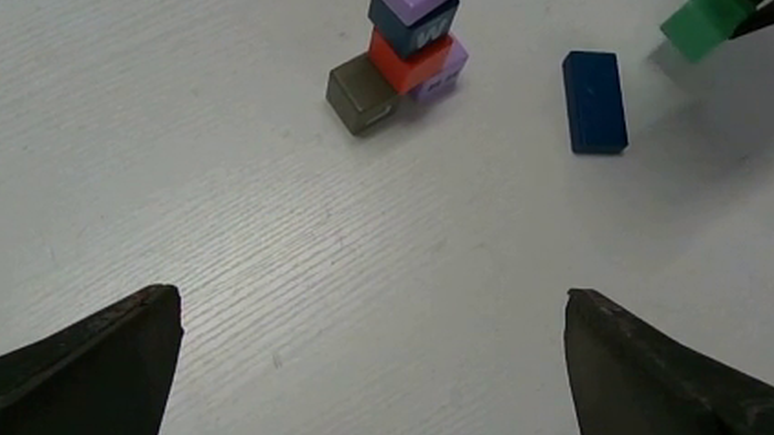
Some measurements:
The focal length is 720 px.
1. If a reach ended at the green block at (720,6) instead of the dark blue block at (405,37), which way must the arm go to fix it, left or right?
Left.
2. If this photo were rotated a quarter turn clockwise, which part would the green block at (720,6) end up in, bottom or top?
Bottom.
